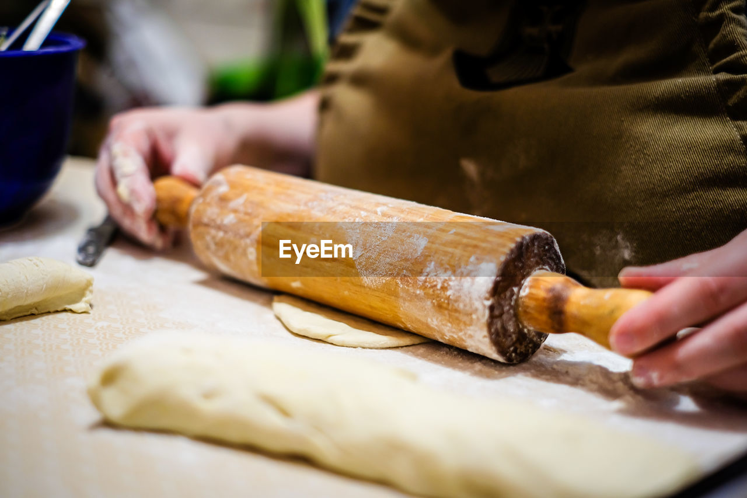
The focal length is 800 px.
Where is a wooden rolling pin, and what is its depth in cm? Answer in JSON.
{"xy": [394, 260], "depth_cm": 57.7}
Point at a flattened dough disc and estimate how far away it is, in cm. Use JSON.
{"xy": [338, 326], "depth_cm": 61.3}
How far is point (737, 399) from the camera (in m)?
0.519
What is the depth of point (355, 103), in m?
0.825
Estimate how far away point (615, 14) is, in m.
0.647
